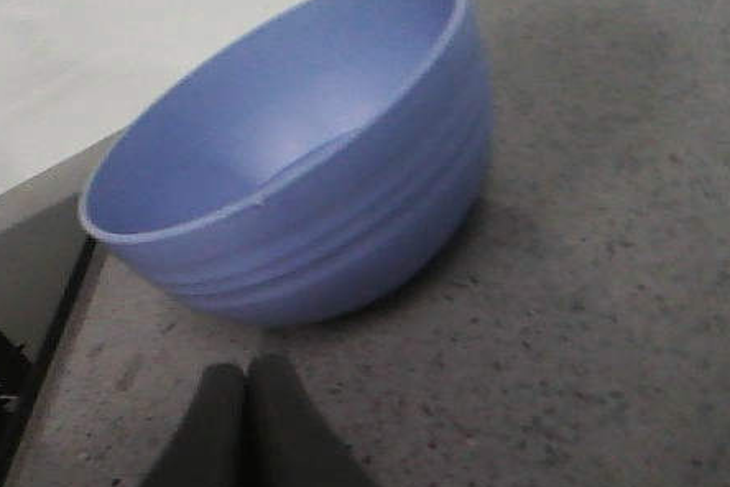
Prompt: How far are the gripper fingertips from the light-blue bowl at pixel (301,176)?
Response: 9.6 cm

